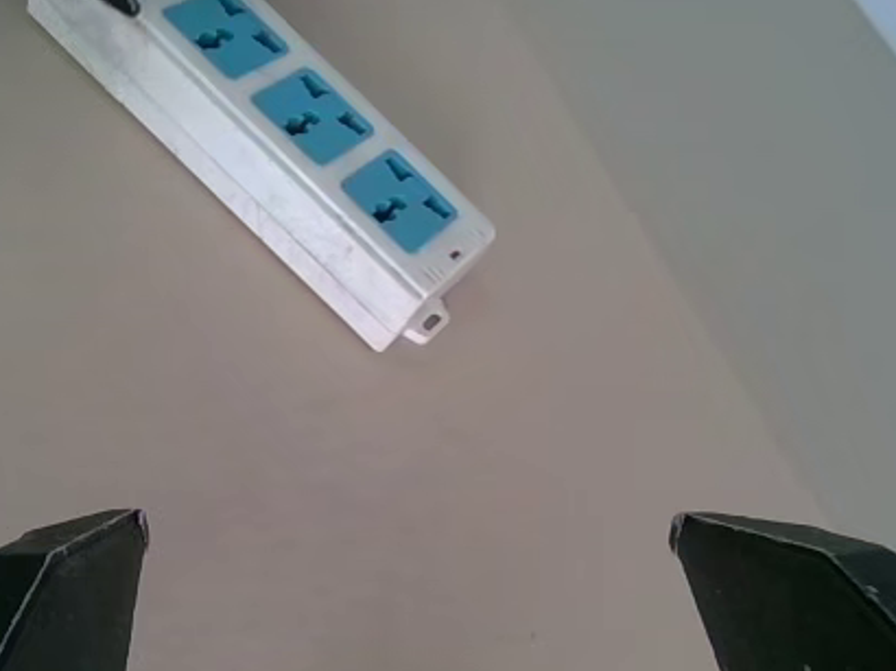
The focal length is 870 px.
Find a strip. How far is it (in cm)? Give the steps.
Pixel: (280, 114)
Edges: (203, 177), (320, 57)
Size in the image = √((320 - 203)² + (177 - 57)²) = 168 px
True size ≈ 5.9 cm
Distance = focal length · true size / size in the image = 870 · 5.9 / 168 = 30.6 cm
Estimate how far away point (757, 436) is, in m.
0.386
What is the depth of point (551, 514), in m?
0.315
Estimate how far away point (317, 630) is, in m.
0.254
